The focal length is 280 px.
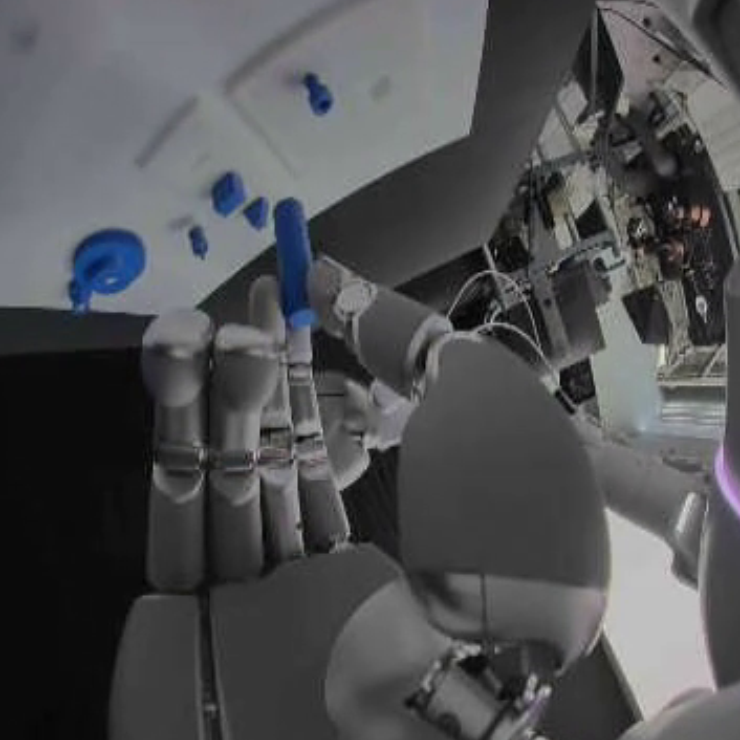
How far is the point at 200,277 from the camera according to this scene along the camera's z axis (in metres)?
0.27

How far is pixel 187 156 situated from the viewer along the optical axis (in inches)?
5.38

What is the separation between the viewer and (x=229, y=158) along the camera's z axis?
0.16 meters

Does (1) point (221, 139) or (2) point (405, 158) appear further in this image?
(2) point (405, 158)

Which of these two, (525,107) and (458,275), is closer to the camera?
(525,107)

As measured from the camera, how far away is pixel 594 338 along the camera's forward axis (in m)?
1.11

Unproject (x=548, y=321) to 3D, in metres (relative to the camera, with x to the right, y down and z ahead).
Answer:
(0.787, -0.175, 1.105)

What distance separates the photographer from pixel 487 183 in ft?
1.17

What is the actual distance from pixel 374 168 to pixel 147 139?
0.19 meters

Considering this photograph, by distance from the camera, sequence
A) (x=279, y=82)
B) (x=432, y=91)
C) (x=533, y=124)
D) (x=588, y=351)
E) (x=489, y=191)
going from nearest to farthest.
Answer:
1. (x=279, y=82)
2. (x=432, y=91)
3. (x=533, y=124)
4. (x=489, y=191)
5. (x=588, y=351)

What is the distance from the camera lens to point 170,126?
11.4 centimetres

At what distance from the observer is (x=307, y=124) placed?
163mm

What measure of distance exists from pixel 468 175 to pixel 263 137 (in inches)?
10.56

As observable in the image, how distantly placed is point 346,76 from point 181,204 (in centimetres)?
13.8

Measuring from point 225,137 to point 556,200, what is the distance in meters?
1.50

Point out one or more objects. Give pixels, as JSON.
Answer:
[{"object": "task board", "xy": [110, 95]}, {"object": "slim blue peg", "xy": [294, 263]}]

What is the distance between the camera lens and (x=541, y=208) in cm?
118.3

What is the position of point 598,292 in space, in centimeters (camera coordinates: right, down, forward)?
(119.8, -33.4, 118.8)
